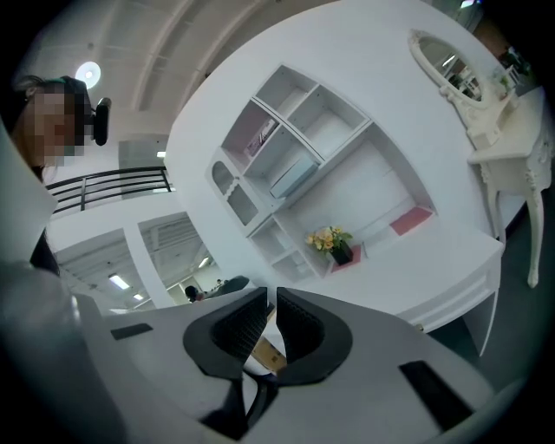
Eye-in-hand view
Query: Looking at this photo, is the spot at <259, 187> or the spot at <374, 270> farther from where the picture was taken?
Result: spot at <259, 187>
Query: For this image, determine the depth of the spot at <291, 138>. Measure in inches.
Result: 30.6
Query: What is the direct line distance between the spot at <310, 205> and the spot at <259, 187>? Measure in inches.
Result: 14.9
Query: Which would the camera see as farther away: the spot at <199, 114> or the spot at <310, 205>?
Result: spot at <199, 114>
Query: Let me know the depth of the spot at <332, 197>. Measure in inches.
Result: 32.2
Query: depth of the spot at <294, 200>
Measure in inches.
Result: 35.3
Query: Distance, the spot at <374, 270> to the spot at <199, 114>? Measure in inches.
Result: 91.0
